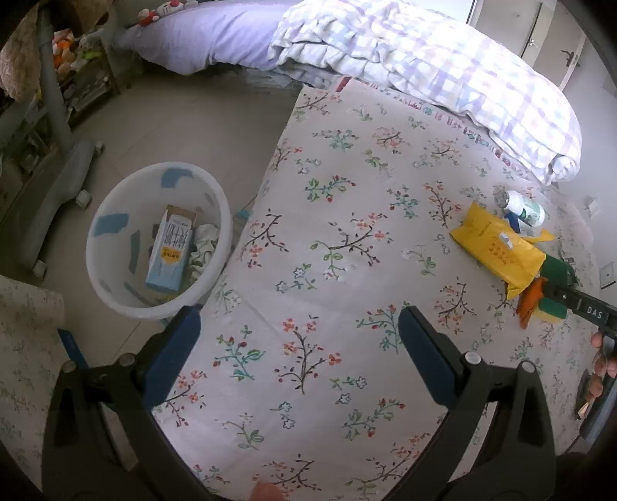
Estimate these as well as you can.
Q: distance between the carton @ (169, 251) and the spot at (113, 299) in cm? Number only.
11.3
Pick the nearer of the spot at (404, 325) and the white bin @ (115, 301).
spot at (404, 325)
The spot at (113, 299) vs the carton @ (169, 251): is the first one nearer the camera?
yes
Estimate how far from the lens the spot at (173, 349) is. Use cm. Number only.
7.6
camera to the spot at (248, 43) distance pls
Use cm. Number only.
48.8
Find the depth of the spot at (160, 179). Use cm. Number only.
26.4
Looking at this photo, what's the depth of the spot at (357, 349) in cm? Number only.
17.1
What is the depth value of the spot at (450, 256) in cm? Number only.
21.1
